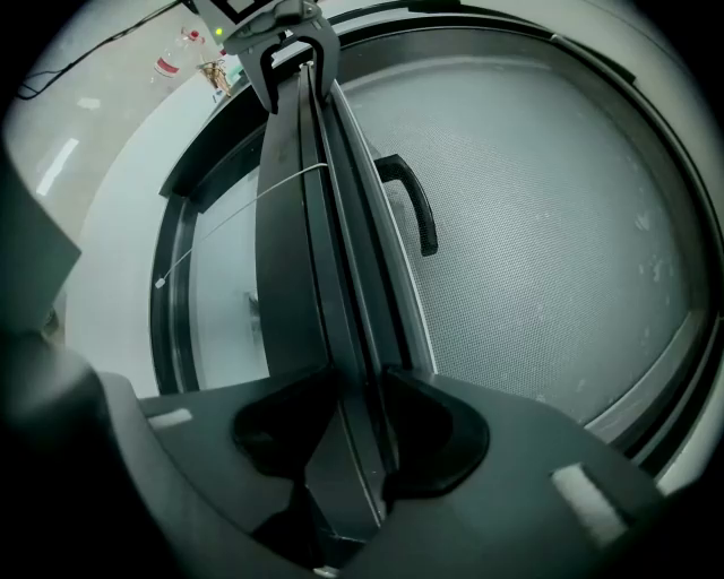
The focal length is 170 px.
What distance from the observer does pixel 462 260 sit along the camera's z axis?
0.156 meters

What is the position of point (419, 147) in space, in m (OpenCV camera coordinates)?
(0.079, -0.183, 0.188)

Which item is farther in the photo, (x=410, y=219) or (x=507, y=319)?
(x=410, y=219)

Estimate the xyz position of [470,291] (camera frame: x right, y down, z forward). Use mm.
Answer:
(107, 8, 150)

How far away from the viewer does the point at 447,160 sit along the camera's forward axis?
6.84 inches

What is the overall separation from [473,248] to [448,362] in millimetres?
118

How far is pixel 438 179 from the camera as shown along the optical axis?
17.4 centimetres

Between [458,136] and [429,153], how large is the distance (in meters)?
0.059

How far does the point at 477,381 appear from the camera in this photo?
14.0cm

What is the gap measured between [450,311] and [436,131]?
24.8 cm

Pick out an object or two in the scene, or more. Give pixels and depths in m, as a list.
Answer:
- black handle (422,208): 0.136 m

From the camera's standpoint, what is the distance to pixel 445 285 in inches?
6.22

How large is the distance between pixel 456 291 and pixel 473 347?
5.8cm

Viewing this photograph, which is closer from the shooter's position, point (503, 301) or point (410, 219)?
point (503, 301)

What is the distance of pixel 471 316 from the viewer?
0.480ft

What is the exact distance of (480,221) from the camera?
0.154 m

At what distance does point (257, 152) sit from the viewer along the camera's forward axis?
1.566 feet
